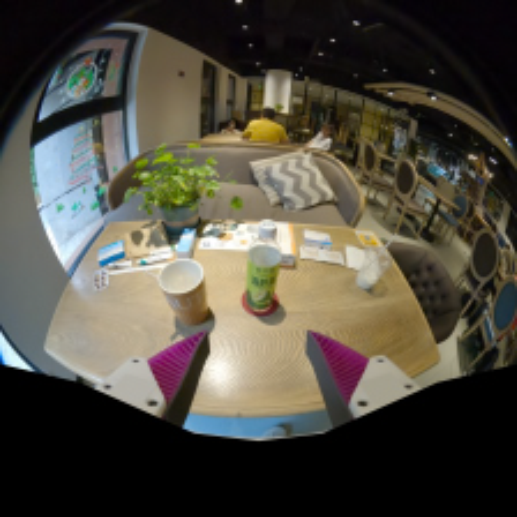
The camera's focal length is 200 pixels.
Prompt: What gripper opening do I need for the bottle near x=264, y=255, in mm? Answer in a sentence.
Response: A gripper closing on the bottle near x=264, y=255 needs an opening of about 54 mm.

Prompt: How much distance separates the camera from the tan cup, in mm? Answer in a sentence.
Response: The distance between the camera and the tan cup comes out to 399 mm.

Prompt: The tan cup near x=181, y=282 to the bottle near x=264, y=255, how far, in mm? Answer in a sentence.
Response: The real-world distance between the tan cup near x=181, y=282 and the bottle near x=264, y=255 is approximately 189 mm.

